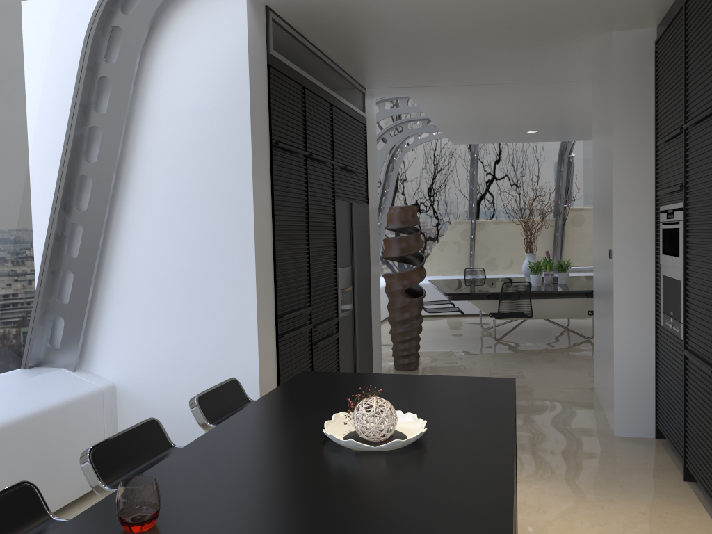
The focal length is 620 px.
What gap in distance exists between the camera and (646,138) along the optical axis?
4342 mm

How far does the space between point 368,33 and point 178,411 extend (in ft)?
9.17

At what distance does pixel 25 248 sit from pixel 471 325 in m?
7.66

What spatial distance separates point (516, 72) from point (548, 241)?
6.40 meters

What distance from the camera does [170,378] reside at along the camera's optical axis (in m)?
3.73

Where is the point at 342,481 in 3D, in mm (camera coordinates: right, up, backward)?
(-36, -568, -1633)

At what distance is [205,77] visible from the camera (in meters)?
3.55

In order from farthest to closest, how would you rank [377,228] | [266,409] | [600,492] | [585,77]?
[377,228], [585,77], [600,492], [266,409]

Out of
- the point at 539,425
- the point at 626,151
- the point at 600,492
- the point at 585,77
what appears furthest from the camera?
the point at 585,77

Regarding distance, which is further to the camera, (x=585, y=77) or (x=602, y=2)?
(x=585, y=77)

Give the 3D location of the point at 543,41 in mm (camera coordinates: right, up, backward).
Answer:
(1378, 1660, -4536)

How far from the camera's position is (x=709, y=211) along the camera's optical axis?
3.15 metres

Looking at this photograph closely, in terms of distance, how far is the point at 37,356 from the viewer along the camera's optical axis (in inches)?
153

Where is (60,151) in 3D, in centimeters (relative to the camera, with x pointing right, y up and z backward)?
(-174, 68, -363)

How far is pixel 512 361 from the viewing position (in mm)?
7208

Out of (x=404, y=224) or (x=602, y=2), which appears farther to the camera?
(x=404, y=224)

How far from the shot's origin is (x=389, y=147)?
942 cm

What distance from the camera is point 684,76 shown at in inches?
140

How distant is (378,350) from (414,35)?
10.3 ft

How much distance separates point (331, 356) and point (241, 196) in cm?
174

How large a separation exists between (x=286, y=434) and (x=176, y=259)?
1.94 metres

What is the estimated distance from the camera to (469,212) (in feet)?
36.8

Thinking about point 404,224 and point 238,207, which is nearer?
point 238,207
